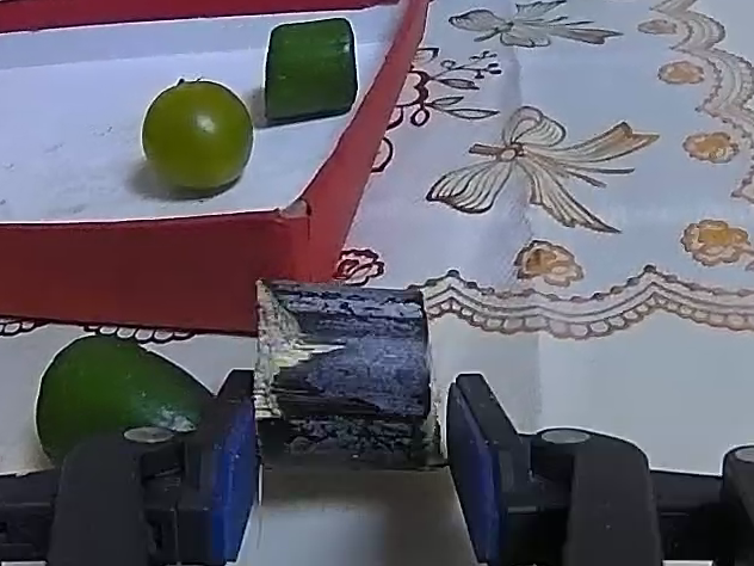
Q1. Hit the avocado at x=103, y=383 sideways toward the farthest side edge of the frame. Which way is that, right or left?
[a] left [b] right
A1. [b]

Q2. Which of the green tomato at x=196, y=135 or the avocado survives longer if the picture is cropped downward from its top?
[a] the avocado [b] the green tomato
A2. [a]

Q3. To bring the camera into contact with one of the avocado or the green tomato at x=196, y=135, which needs less travel?
[a] the green tomato [b] the avocado
A3. [b]

Q4. If this photo were rotated 360 degrees, which side would the green tomato at x=196, y=135 be on, left or right?
[a] right [b] left
A4. [b]

Q5. Suppose the green tomato at x=196, y=135 were placed in the avocado's spot. Would it appear smaller in the camera image than it does now?
[a] no [b] yes
A5. [a]

